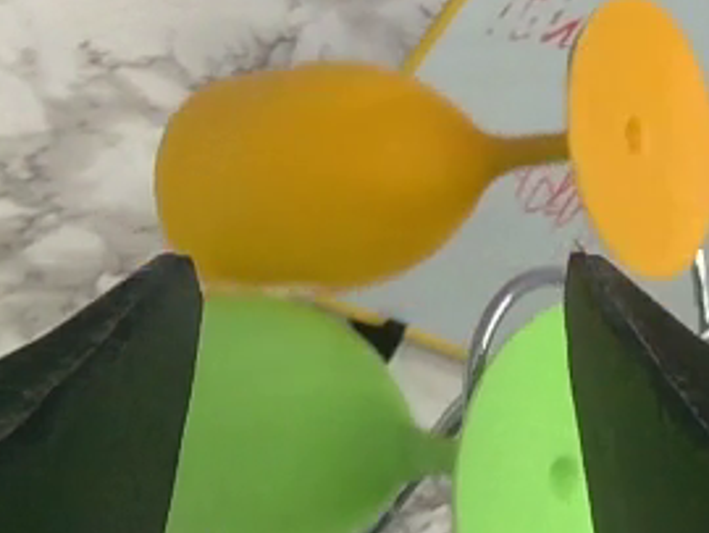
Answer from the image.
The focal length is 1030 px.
Okay, point (69, 150) versus point (418, 510): which one's closer to the camera?
A. point (69, 150)
B. point (418, 510)
A
Depth ordering question: point (684, 211) in front of point (77, 523) relative to the camera?
A. No
B. Yes
A
How far back from the lens is point (605, 14)?
A. 25 centimetres
B. 14 centimetres
A
Point (374, 329): less than 100 centimetres from camera?
A. No
B. Yes
B
What distance separates point (337, 85) from the camera?
A. 27 centimetres
B. 20 centimetres
A
